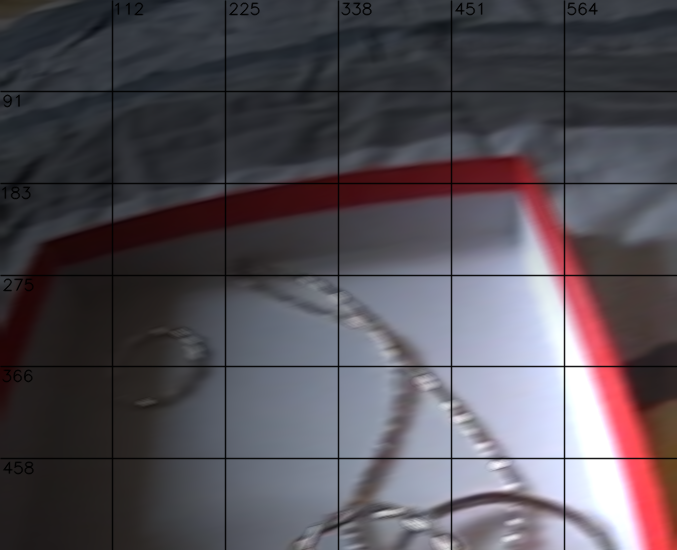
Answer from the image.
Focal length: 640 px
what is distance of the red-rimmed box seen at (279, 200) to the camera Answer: Approximately 10.0 inches.
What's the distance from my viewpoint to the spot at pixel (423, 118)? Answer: Approximately 14.8 inches.
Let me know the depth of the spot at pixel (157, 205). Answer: Approximately 13.6 inches.
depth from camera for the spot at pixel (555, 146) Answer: Approximately 12.9 inches.
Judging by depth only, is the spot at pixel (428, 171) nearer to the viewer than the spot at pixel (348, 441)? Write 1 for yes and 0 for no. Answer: 0
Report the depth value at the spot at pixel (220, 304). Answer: Approximately 10.3 inches.
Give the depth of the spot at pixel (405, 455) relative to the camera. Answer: Approximately 7.6 inches.
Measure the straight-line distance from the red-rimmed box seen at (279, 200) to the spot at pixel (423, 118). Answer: Approximately 6.1 inches.
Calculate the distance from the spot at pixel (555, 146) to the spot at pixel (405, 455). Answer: Approximately 8.2 inches.
